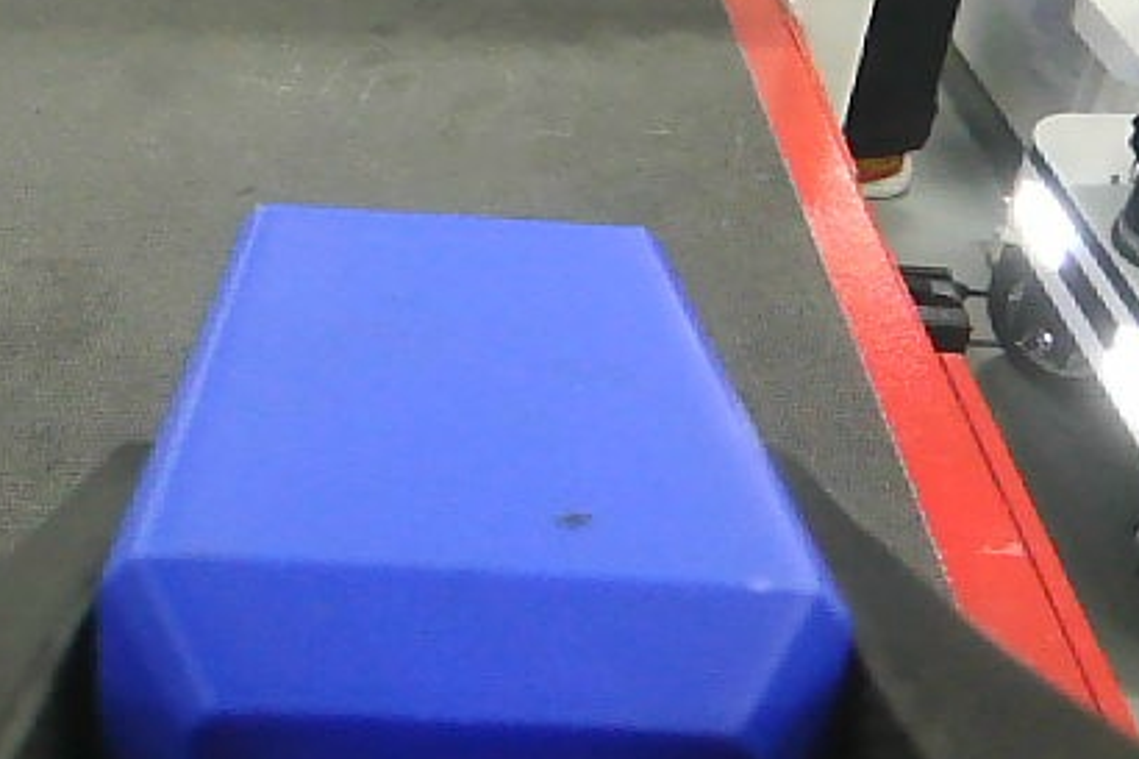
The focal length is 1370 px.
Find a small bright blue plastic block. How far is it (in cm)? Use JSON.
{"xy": [445, 390], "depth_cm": 10.6}
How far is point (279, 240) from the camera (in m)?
0.134
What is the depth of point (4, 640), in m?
0.088
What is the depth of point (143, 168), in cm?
57.7
